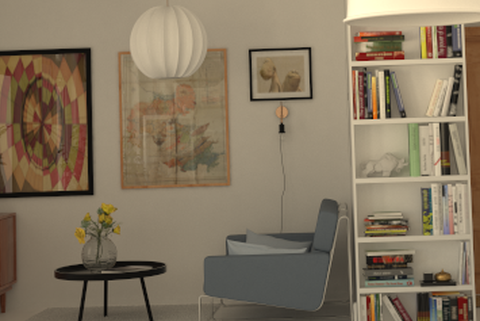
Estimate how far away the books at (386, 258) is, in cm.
736.2
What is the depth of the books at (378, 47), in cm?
745.9
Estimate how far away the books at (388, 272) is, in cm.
735.5
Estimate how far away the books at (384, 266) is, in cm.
735.7
